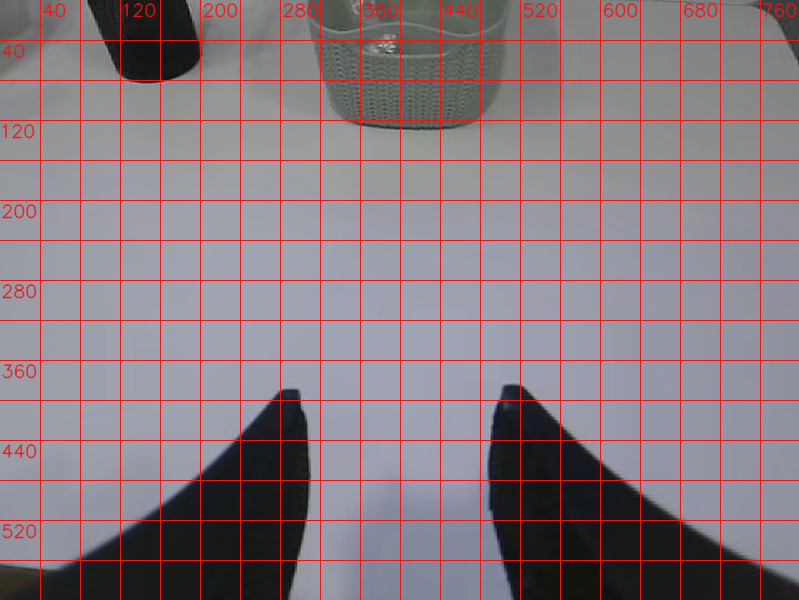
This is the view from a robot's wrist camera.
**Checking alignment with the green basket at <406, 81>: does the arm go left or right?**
Right.

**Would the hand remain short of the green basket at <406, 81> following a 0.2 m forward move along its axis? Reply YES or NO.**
YES.

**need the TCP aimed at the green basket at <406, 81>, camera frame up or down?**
Up.

